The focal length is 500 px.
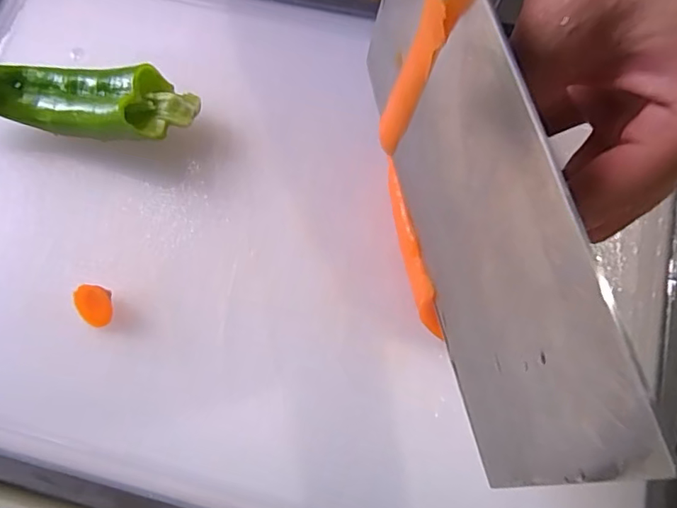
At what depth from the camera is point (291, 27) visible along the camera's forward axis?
27.2 cm

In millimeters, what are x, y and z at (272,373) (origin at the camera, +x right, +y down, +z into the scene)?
(-29, 52, 205)

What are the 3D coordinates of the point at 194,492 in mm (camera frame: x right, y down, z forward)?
(-57, 96, 182)

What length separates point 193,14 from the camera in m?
0.275

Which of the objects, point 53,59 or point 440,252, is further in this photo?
point 53,59

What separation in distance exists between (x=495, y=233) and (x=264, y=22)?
0.622ft

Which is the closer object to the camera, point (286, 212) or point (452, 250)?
point (452, 250)

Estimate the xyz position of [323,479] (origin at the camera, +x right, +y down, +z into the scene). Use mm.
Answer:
(-6, 92, 191)

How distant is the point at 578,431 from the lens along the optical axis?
11.7 cm

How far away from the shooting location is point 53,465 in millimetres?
182

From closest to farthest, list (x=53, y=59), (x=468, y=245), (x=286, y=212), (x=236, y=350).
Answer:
(x=468, y=245) < (x=236, y=350) < (x=286, y=212) < (x=53, y=59)

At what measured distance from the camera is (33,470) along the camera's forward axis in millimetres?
180

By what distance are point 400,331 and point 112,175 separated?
15.1 centimetres

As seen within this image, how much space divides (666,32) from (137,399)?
0.216 meters

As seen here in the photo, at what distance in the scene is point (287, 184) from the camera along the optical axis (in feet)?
0.767

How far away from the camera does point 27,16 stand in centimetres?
26.7

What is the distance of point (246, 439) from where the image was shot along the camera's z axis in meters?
0.194

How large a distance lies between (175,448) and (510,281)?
0.465 feet

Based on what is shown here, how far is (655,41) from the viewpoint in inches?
6.36

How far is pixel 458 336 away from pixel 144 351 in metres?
0.128

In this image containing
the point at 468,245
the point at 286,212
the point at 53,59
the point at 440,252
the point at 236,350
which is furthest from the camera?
the point at 53,59

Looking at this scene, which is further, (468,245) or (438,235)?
(438,235)

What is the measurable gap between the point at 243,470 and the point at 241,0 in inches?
9.37
